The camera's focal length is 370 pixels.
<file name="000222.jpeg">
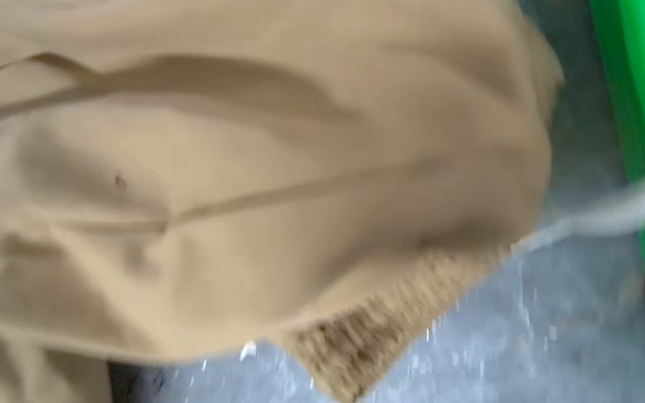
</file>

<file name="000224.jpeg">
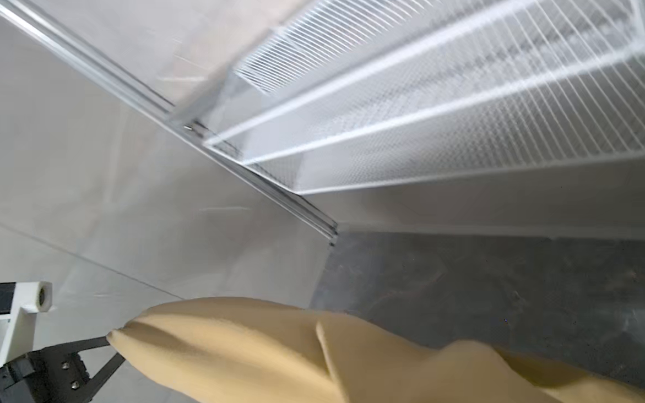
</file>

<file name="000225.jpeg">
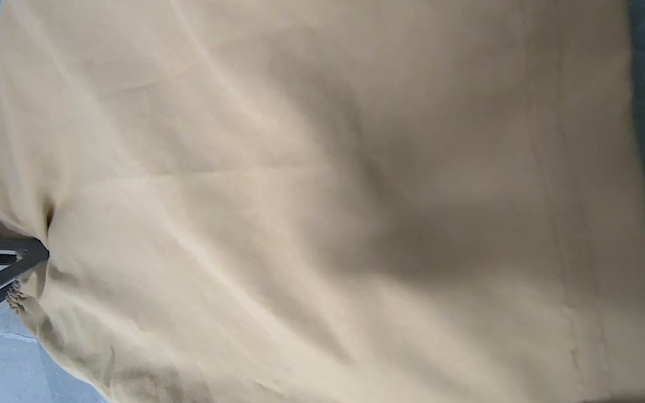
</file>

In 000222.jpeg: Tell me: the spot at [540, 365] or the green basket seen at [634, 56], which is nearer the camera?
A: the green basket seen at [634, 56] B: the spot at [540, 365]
A
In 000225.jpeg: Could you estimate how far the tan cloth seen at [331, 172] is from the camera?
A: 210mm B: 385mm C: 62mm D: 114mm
D
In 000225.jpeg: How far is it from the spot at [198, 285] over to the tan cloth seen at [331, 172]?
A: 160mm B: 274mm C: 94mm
C
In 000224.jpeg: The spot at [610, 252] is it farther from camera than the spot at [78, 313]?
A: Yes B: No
B
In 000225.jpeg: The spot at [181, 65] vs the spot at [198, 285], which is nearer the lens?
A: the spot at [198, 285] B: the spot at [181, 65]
B
